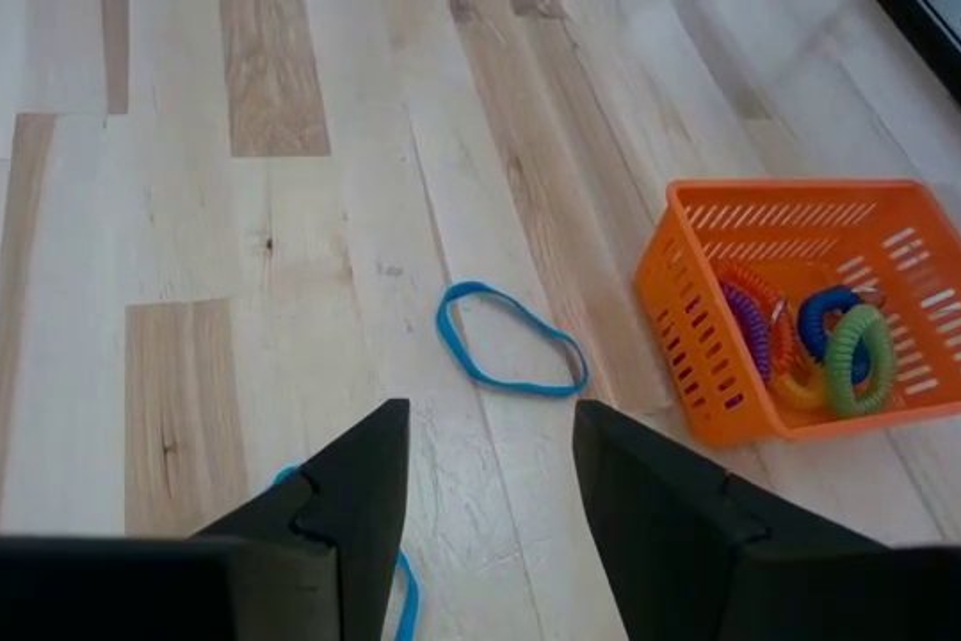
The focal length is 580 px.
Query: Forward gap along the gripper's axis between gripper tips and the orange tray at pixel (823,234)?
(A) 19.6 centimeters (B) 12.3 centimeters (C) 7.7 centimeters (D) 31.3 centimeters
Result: A
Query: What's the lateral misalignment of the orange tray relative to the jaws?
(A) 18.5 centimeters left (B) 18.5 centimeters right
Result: B
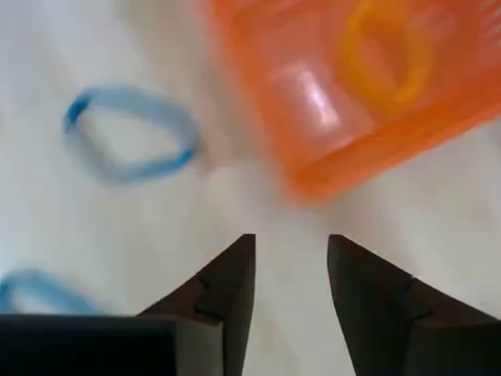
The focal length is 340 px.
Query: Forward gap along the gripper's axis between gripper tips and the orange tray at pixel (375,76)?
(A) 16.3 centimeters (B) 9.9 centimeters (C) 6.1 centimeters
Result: B
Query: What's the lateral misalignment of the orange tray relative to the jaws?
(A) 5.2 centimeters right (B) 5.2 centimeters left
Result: A
